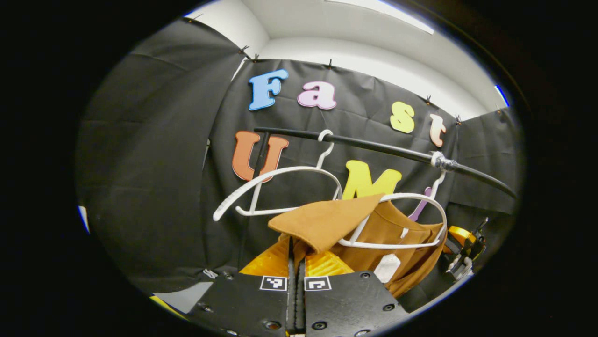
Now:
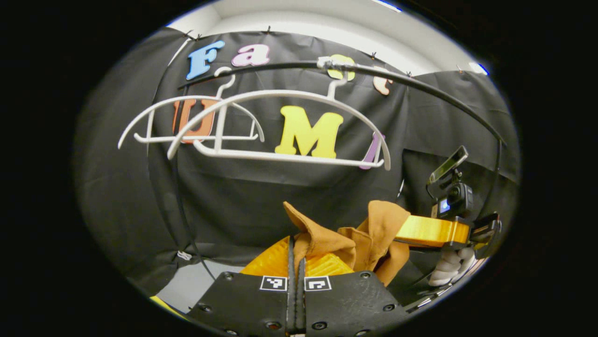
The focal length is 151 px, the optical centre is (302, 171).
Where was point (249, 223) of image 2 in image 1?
hidden
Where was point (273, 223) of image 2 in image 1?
hidden
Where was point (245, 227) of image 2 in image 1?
hidden
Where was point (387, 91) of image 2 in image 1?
[440, 143]
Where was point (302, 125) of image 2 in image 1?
[364, 181]
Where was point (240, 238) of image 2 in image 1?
hidden
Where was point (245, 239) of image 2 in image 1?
hidden
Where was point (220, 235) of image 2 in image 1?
hidden
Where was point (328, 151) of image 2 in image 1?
hidden
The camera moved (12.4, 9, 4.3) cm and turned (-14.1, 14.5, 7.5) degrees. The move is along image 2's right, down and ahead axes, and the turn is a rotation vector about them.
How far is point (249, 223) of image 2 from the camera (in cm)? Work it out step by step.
Match in image 1: hidden, so can't triangulate
Estimated depth: about 85.3 cm
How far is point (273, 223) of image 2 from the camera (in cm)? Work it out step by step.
Match in image 1: hidden, so can't triangulate
Estimated depth: about 88.5 cm
